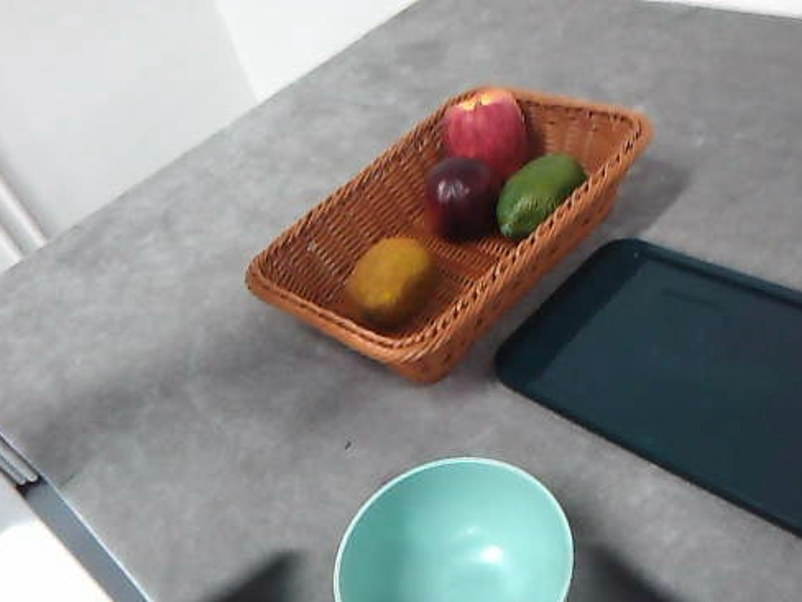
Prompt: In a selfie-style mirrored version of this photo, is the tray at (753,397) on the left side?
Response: yes

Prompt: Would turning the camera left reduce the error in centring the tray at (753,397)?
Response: no

